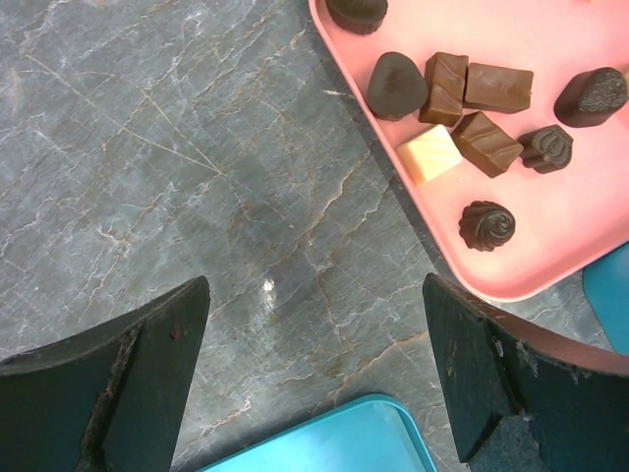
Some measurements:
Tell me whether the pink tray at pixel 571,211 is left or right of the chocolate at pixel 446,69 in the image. right
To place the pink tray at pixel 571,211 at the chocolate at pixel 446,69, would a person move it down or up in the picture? up
